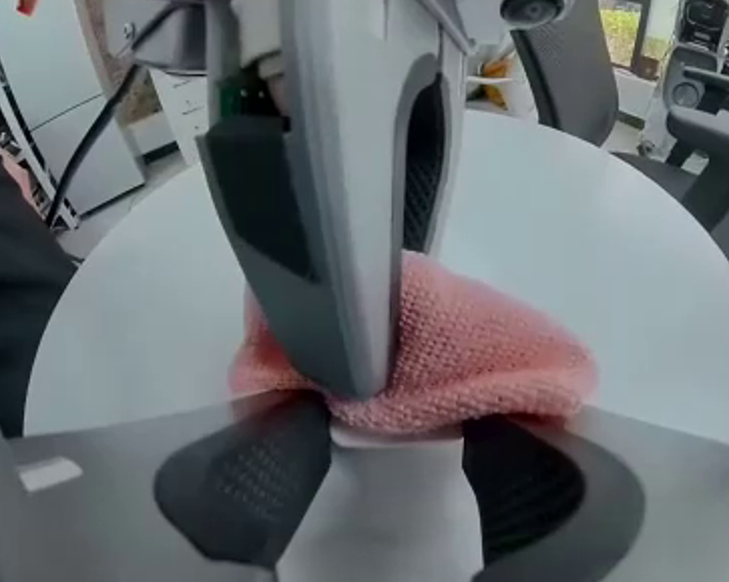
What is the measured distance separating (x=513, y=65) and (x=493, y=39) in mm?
1011

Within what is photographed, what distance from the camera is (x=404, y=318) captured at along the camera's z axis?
91 mm

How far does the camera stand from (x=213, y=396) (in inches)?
5.39

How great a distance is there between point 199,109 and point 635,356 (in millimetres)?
2370

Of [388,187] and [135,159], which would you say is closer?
[388,187]

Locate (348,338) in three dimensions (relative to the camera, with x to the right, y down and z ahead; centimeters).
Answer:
(-0.4, 1.1, 7.0)

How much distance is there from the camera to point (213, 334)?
0.160 meters

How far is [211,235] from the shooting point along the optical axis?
0.217 metres

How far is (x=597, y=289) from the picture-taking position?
135 millimetres

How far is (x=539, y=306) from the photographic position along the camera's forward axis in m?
0.137

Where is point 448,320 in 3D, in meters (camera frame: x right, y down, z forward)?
(0.025, 0.009, 0.089)

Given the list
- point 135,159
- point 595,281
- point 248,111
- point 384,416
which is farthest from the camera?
point 135,159

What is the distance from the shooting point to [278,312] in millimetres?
79

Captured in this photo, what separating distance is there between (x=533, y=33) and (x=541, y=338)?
1.669 ft

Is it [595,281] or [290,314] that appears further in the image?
[595,281]

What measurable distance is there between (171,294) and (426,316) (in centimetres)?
17.1

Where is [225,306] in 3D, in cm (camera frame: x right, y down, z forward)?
(-8.0, 1.0, 17.2)

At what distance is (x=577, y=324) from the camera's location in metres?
0.127

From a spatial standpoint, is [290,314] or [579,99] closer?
[290,314]

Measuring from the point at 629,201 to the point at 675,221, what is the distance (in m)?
0.038

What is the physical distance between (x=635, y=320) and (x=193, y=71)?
223 mm

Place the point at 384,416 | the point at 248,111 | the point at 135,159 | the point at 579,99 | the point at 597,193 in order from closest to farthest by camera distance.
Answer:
the point at 248,111, the point at 384,416, the point at 597,193, the point at 579,99, the point at 135,159

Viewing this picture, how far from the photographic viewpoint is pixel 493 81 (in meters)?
0.724
